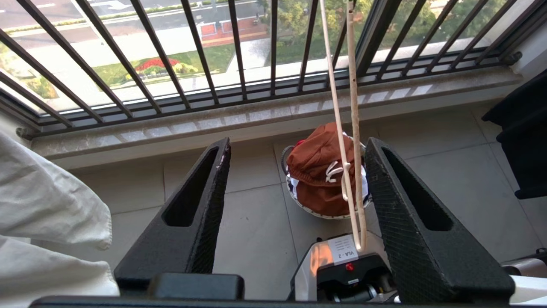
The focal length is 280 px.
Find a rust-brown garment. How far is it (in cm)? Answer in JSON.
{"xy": [314, 154], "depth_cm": 101.9}
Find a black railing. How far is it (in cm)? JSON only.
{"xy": [50, 122], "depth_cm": 121.2}
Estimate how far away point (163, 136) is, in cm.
127.5
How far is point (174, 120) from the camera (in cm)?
129.8
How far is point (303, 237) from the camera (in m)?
1.398
